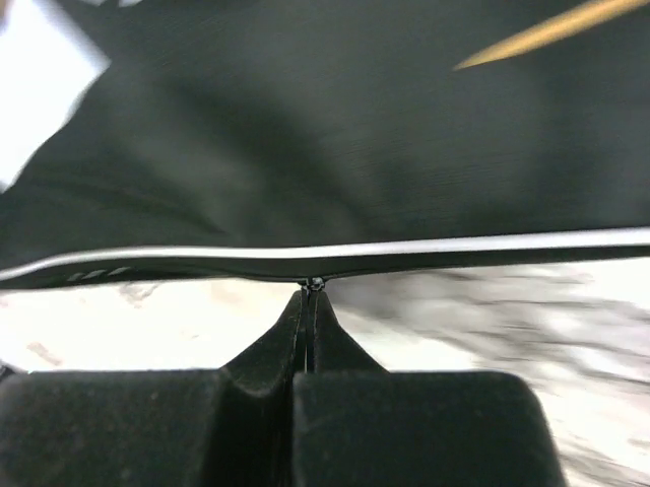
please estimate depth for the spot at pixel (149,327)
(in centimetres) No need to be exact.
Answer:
approximately 22 cm
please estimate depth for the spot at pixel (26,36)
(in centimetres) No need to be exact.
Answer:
approximately 15 cm
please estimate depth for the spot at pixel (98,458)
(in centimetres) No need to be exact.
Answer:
approximately 3 cm
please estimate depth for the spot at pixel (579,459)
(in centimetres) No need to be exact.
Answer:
approximately 15 cm
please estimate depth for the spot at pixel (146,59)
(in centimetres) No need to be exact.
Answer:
approximately 14 cm
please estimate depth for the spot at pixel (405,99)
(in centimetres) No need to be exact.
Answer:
approximately 11 cm
